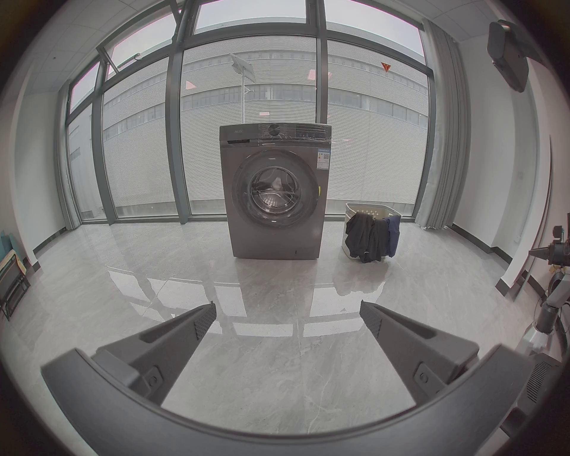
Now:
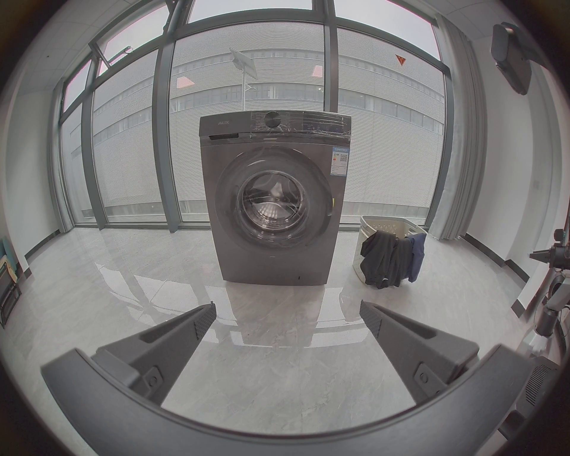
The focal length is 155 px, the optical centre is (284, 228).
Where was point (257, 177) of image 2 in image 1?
[262, 172]
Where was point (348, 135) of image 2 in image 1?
[329, 139]
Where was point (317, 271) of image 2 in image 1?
[310, 246]
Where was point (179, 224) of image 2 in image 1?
[189, 217]
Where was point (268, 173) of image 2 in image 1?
[270, 169]
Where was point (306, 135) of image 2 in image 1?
[298, 141]
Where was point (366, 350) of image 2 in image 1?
[351, 306]
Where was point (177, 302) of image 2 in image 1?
[194, 275]
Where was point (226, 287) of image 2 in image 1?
[236, 262]
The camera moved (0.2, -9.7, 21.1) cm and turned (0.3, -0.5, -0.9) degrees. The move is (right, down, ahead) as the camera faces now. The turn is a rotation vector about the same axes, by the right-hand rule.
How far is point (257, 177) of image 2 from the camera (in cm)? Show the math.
Same point in image 1: (262, 172)
Lens distortion: small
Without the rotation = (262, 172) rotated by (-0.3, 0.5, 0.9) degrees = (264, 173)
Shift in x = 264 − 257 = 7 px, too small to triangulate
Depth ≈ 58.4 cm
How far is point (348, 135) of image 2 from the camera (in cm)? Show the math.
Same point in image 1: (329, 139)
Lens distortion: too large to triangulate
Depth ≈ 49.6 cm
